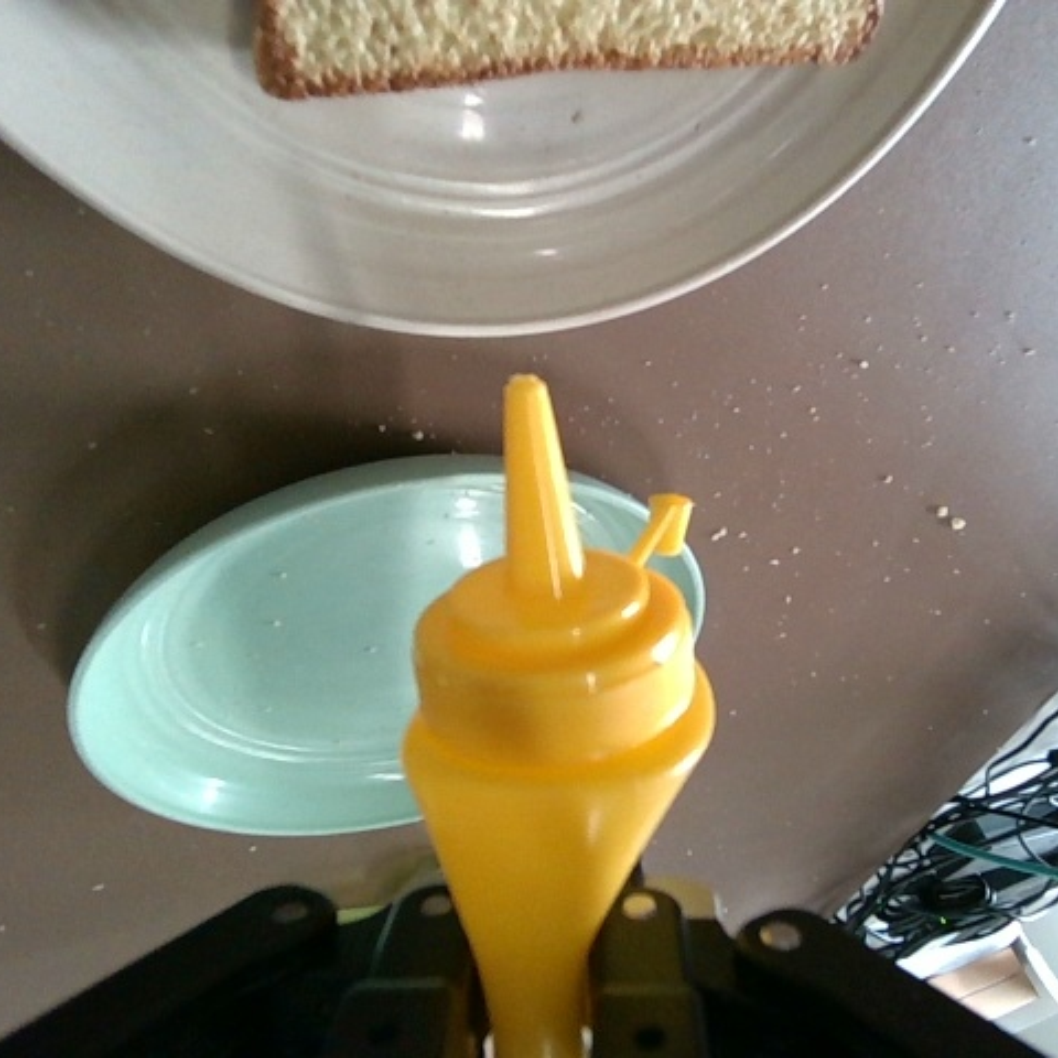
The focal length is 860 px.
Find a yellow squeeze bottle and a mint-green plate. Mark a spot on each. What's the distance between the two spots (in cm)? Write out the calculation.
Yellow squeeze bottle: at (558, 732), depth ≈ 10.4 cm
Mint-green plate: at (245, 695), depth ≈ 28.9 cm
Difference in the image plane ≈ 12.9 cm
Depth difference = 28.9 - 10.4 = 18.5 cm
Total distance = √(difference in the image plane² + depth difference²) = √(12.9² + 18.5²) = 22.6 cm
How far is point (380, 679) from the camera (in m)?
0.311
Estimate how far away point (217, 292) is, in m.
0.186
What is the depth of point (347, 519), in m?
0.240
